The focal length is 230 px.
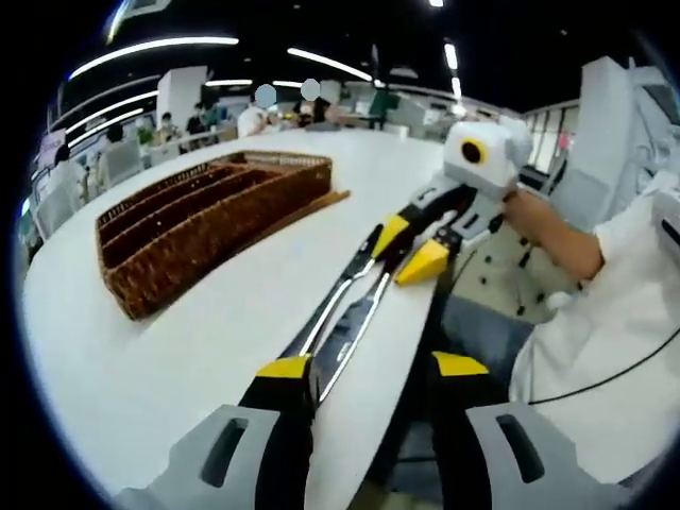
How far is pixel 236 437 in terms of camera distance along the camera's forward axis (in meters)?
0.048

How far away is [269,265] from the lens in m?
0.193

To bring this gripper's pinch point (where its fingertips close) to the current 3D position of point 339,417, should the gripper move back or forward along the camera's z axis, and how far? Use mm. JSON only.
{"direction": "back", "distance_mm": 25}

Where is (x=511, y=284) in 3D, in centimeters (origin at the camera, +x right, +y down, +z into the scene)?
(108.8, 16.1, 137.2)

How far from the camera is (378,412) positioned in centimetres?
10.3

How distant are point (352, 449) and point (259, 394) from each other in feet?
0.190

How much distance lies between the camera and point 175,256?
0.460 feet

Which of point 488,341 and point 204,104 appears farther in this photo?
point 204,104

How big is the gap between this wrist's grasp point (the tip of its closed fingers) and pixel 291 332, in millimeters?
47

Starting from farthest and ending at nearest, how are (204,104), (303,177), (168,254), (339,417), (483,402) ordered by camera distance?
(204,104) > (303,177) > (168,254) > (339,417) > (483,402)

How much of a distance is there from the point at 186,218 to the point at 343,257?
7.87 inches

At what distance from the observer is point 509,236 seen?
6.529 feet

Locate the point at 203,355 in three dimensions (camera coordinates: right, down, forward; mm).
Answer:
(-104, 62, 112)

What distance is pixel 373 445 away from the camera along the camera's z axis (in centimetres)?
8.7

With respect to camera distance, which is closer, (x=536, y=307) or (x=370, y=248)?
(x=370, y=248)

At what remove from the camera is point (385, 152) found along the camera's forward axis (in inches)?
27.99

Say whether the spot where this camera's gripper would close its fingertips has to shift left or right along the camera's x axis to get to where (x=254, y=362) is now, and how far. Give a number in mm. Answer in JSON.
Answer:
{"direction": "left", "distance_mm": 63}

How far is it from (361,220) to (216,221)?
0.554 ft

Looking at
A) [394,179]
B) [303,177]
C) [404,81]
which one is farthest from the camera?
[404,81]

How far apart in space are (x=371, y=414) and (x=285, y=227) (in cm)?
21.1

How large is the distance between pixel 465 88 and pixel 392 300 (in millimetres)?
5954

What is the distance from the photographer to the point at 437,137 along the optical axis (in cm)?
470.7

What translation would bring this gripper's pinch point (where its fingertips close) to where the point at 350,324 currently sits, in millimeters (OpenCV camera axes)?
(-5, -7, 28)

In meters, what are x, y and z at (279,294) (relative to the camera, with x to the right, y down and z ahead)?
(-0.063, 0.025, 0.166)

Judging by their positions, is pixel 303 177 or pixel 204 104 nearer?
pixel 303 177

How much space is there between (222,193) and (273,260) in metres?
0.145

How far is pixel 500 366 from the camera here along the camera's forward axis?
0.323 metres
